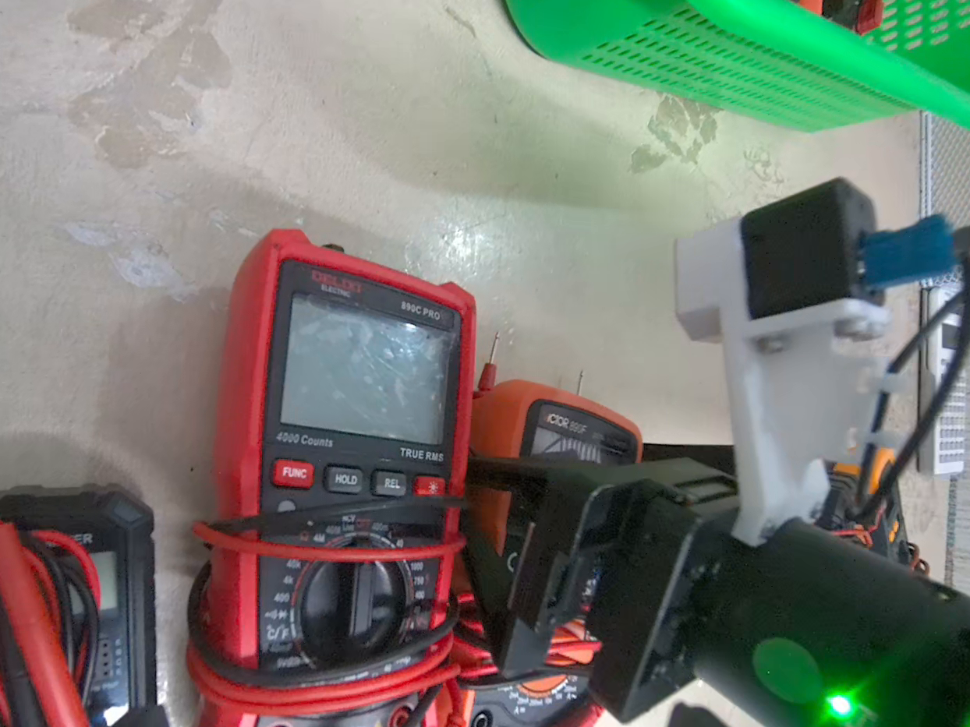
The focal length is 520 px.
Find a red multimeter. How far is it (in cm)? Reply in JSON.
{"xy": [348, 364], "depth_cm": 16.1}
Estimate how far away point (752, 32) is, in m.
0.187
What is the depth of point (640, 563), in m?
0.146
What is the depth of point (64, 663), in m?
0.130
